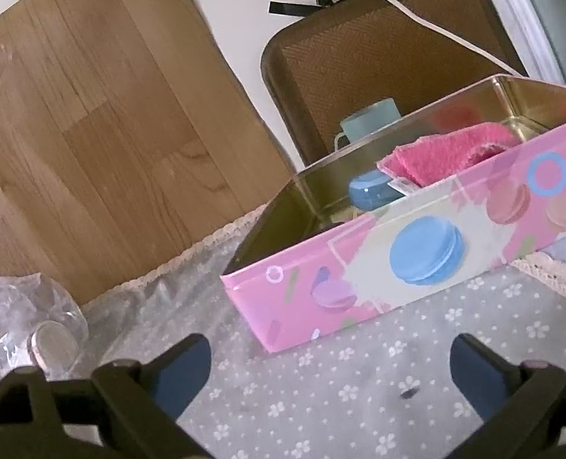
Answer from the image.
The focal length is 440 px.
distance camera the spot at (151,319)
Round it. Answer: It's about 60 cm away.
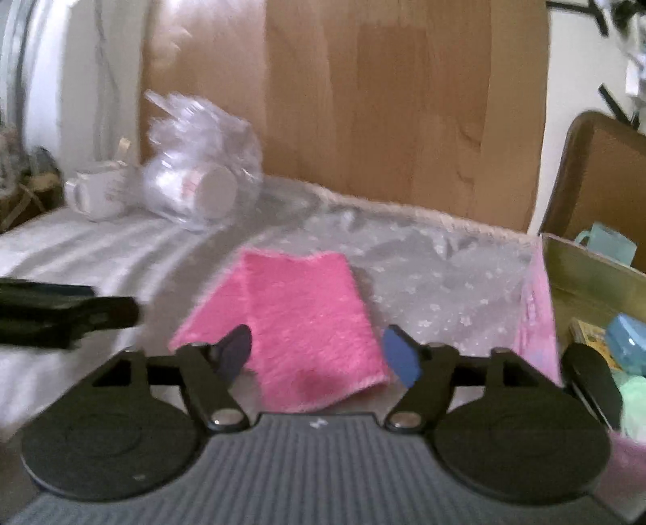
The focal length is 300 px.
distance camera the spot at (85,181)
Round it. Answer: It's about 36 cm away.
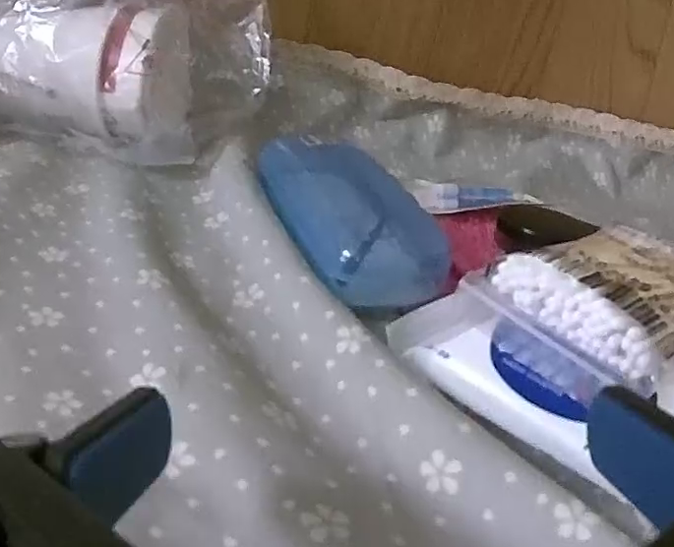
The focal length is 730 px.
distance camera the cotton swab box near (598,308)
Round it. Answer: It's about 22 cm away.
